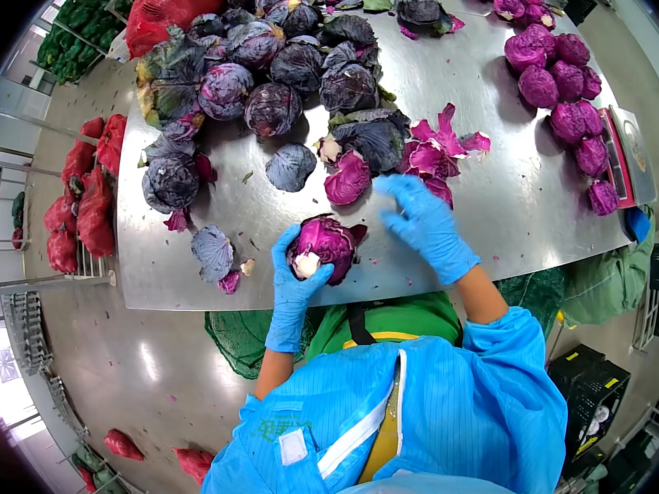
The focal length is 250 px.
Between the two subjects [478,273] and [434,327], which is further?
[434,327]

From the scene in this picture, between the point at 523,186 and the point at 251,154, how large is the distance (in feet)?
1.962

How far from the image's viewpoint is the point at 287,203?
0.491 metres

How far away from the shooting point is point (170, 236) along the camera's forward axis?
533mm

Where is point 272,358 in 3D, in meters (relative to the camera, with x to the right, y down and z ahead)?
(-0.090, 0.174, 0.362)

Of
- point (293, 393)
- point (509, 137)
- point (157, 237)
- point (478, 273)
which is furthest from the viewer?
point (157, 237)

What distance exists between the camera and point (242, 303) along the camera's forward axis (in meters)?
0.513

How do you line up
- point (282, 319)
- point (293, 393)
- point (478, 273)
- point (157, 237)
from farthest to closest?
point (157, 237) → point (282, 319) → point (478, 273) → point (293, 393)

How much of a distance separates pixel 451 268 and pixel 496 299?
0.271 feet

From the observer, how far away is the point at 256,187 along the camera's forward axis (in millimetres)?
503

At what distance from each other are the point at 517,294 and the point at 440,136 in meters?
0.799

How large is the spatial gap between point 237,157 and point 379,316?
1.452 feet

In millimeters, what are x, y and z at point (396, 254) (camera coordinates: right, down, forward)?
(126, 15, 467)

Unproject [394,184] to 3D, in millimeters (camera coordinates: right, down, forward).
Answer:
(89, -86, 337)

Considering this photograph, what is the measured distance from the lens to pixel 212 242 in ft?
1.666

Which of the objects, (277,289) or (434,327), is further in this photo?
(434,327)

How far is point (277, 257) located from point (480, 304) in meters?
0.305

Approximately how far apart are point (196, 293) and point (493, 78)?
88.2 centimetres

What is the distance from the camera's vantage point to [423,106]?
0.452m

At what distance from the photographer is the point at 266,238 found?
0.496 meters

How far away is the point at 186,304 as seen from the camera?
53.7 centimetres

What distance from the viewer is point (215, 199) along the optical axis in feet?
1.707
